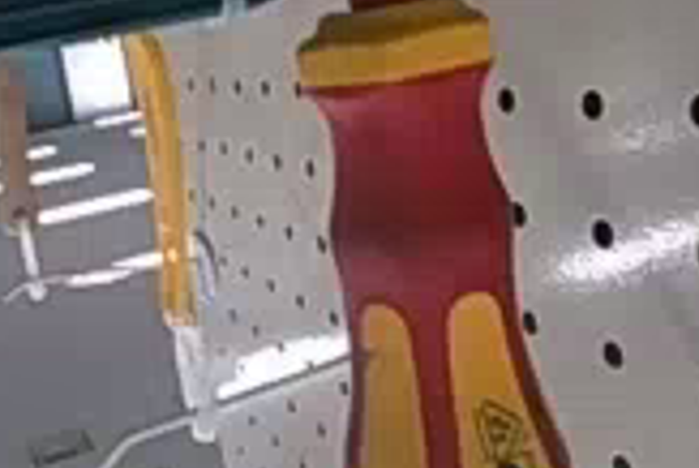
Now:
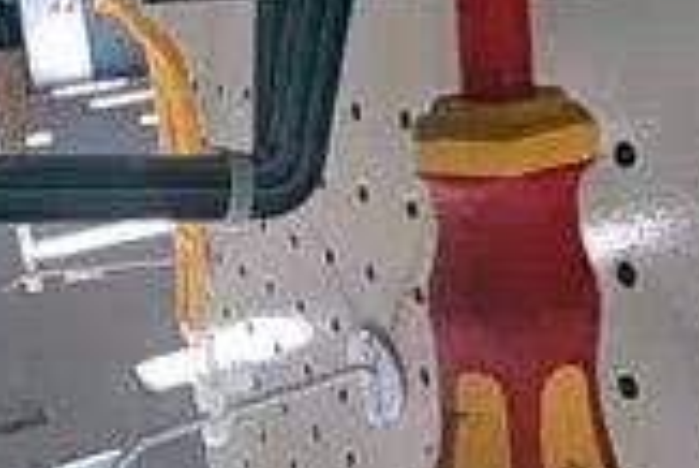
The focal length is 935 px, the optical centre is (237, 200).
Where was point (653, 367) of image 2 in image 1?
[639, 334]
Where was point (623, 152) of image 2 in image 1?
[591, 102]
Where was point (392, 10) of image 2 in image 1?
out of view
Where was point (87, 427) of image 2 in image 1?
[133, 452]
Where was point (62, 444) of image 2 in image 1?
out of view
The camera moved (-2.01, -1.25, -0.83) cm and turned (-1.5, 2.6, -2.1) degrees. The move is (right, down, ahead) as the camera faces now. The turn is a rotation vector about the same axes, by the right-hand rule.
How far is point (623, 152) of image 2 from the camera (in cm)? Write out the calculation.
Match in image 1: (591, 102)
Lens distortion: small
Corrected for the turn = (591, 102) rotated by (1.5, -2.6, 2.1) degrees = (548, 91)
Shift in x = 548 − 623 = -75 px
Pixels from centre = 548 − 237 = 311 px
Depth = (focal length × move right − pixels from centre × move ahead) ÷ shift = (935 × (-2.01) − 311 × (-0.83)) ÷ (-75) = (-1879.35 − (-258.13)) ÷ (-75) = -1621.22 ÷ (-75) = 21.6 cm
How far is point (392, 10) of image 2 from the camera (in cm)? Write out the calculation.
Match in image 1: out of view, so can't triangulate
Estimated depth ≈ 28.6 cm
